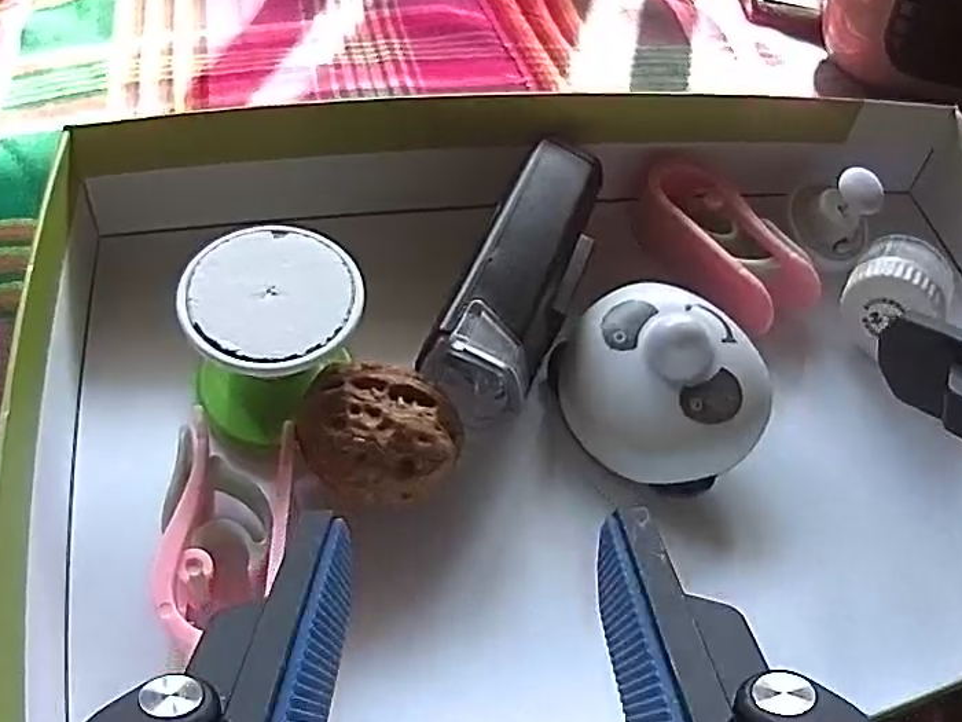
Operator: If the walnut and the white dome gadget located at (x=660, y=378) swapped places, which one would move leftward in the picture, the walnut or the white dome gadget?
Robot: the white dome gadget
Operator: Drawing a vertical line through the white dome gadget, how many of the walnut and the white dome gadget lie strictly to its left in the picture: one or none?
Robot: one
